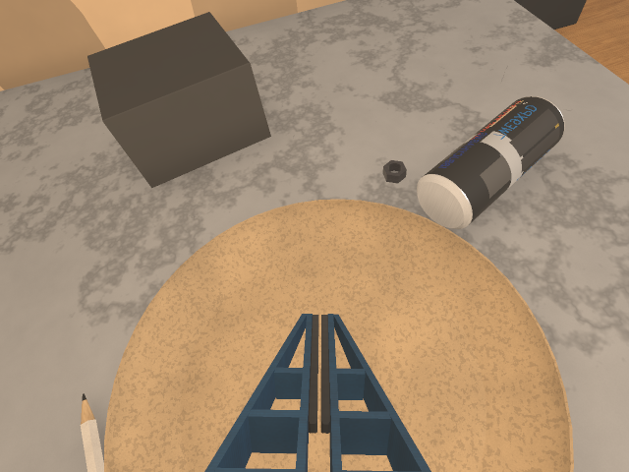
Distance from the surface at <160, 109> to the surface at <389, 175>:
8.6 in
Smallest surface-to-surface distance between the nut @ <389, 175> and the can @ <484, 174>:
1.2 in
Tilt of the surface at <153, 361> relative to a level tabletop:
28 deg
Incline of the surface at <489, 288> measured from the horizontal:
38 deg
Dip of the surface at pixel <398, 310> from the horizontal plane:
0 deg
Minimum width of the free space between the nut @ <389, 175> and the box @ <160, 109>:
5.3 in
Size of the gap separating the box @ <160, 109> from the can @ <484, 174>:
7.1 in
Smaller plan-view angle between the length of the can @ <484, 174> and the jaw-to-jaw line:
42 deg
